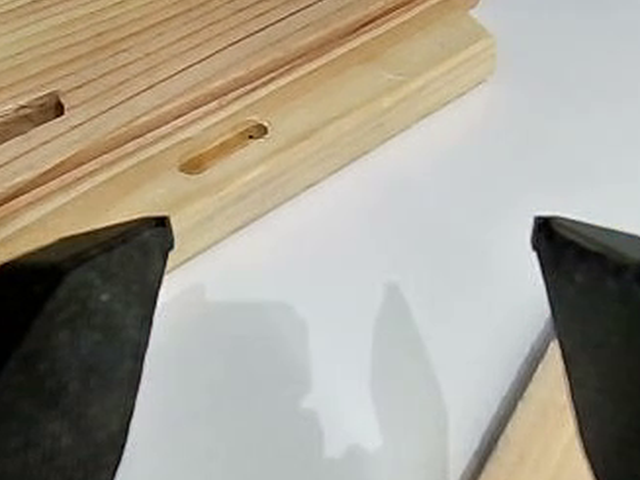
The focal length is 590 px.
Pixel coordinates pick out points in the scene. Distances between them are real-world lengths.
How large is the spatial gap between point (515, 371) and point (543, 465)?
0.028m

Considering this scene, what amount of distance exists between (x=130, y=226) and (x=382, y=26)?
0.140m

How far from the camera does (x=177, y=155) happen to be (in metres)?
0.182

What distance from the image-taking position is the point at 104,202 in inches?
6.91

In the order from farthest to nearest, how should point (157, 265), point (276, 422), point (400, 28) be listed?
1. point (400, 28)
2. point (276, 422)
3. point (157, 265)

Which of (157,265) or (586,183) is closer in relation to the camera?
(157,265)

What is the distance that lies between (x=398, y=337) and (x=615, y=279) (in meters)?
0.099

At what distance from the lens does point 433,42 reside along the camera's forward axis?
0.202 meters

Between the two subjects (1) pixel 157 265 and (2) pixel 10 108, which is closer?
(1) pixel 157 265

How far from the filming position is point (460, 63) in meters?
0.202

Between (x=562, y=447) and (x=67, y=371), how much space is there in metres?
0.112

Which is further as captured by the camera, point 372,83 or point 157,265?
point 372,83

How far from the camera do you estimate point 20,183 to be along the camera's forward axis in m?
0.175

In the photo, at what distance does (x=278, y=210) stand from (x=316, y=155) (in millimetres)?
22

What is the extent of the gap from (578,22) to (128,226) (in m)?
0.209

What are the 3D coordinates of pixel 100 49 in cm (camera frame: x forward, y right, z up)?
(20.0, -7.2, 6.3)

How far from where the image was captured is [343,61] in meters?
0.198

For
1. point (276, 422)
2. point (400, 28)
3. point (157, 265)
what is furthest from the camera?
point (400, 28)

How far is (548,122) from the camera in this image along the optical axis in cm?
20.4

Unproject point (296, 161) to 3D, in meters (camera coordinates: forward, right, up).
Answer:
(0.185, -0.007, 0.025)

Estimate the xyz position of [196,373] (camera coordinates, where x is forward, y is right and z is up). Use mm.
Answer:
(167, -33, -35)

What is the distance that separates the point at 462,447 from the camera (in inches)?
5.98

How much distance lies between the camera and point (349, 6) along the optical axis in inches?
8.11
